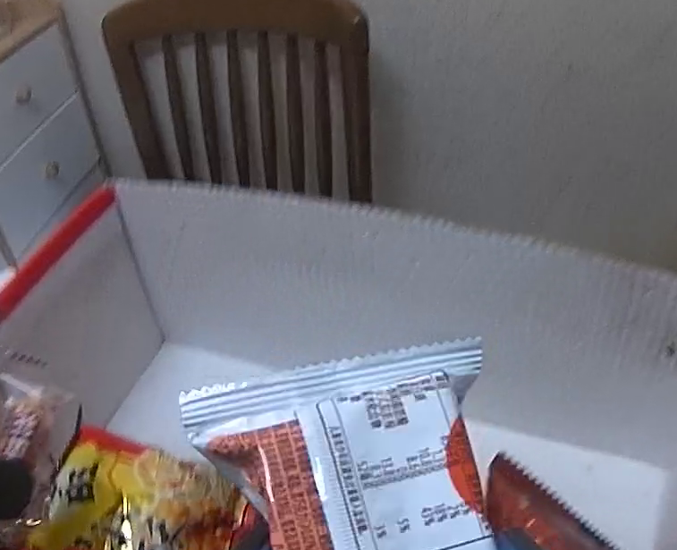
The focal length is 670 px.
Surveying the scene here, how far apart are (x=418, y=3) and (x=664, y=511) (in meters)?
0.807

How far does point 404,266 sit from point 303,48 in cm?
73.4

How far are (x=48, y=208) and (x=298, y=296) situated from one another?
0.839 metres

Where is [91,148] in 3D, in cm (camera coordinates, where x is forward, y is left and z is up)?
(111.1, 43.5, 23.5)

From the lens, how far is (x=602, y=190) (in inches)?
40.05

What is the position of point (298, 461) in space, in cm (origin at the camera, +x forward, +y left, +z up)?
(13.4, 0.9, -3.8)

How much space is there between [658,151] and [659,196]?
0.280 ft

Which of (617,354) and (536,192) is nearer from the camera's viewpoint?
(617,354)

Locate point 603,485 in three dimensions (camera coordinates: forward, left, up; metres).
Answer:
(0.271, -0.119, -0.092)

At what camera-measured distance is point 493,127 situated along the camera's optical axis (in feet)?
3.253

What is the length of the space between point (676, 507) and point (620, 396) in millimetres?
53

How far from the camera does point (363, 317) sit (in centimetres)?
29.3

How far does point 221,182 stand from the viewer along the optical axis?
3.652ft

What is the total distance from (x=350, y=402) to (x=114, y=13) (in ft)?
3.204

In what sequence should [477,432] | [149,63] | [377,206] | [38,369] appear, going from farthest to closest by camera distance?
[377,206] > [149,63] > [477,432] > [38,369]

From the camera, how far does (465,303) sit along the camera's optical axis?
264 millimetres

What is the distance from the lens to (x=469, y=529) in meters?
0.129

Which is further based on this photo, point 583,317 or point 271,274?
point 271,274

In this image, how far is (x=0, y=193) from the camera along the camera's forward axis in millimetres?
882

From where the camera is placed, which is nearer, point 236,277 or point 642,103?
point 236,277

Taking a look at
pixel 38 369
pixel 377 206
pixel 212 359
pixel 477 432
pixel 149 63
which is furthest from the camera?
pixel 377 206

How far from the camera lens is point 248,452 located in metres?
0.135

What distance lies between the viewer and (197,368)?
1.151ft
